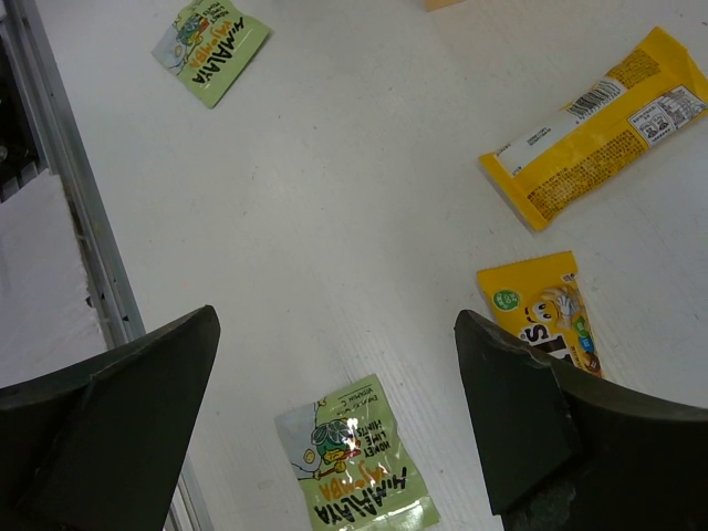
1. How far does the spot at (x=277, y=232) lie from the point of view of this shot? Use m. Answer in a sentence.
The camera is 0.360 m from the spot at (x=277, y=232).
2. How far does the yellow bar wrapper located at (x=597, y=122) lie from the point of view of this shot? Use m. Answer in a sentence.
The camera is 0.274 m from the yellow bar wrapper located at (x=597, y=122).
3. How far does the spot at (x=104, y=122) lie from the point of view of this shot? Use m. Answer in a sentence.
The camera is 0.445 m from the spot at (x=104, y=122).
4. How far does the spot at (x=292, y=77) lie from the point of view of this shot? Use m. Answer in a sentence.
The camera is 0.379 m from the spot at (x=292, y=77).
5. How far does the spot at (x=82, y=444) lie from the point of view of this shot? Use m. Answer in a sentence.
The camera is 0.076 m from the spot at (x=82, y=444).
6. How far does the spot at (x=326, y=211) lie from the point of view of this shot? Use m. Answer in a sentence.
The camera is 0.349 m from the spot at (x=326, y=211).
